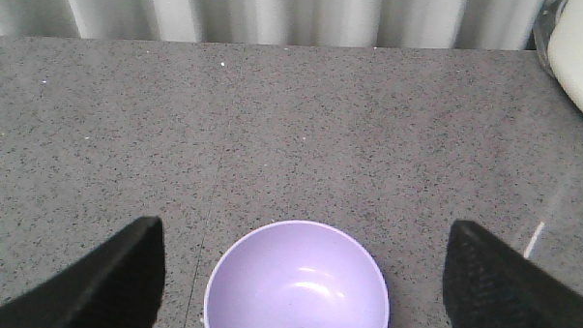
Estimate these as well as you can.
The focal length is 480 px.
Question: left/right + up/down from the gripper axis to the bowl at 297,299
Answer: 0.007 m left, then 0.198 m down

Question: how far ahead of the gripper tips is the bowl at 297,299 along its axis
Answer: 0.221 m

